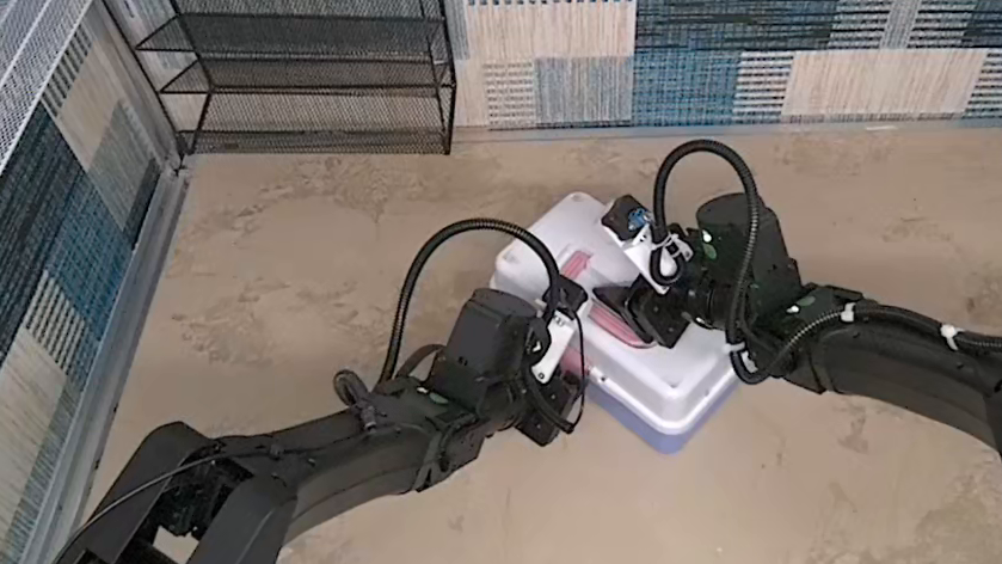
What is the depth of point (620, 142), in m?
1.23
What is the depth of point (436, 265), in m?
0.77
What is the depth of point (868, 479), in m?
0.93
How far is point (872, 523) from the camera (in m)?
0.90
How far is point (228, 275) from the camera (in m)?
1.10
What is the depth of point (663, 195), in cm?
78.8
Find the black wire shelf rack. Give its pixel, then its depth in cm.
(269, 19), 112.9 cm
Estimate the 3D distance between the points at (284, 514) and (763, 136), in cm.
92.6
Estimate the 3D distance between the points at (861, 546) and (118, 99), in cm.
101.6
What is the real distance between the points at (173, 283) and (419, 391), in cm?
54.2
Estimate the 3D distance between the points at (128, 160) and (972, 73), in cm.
112.0
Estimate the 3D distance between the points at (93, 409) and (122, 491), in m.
0.63
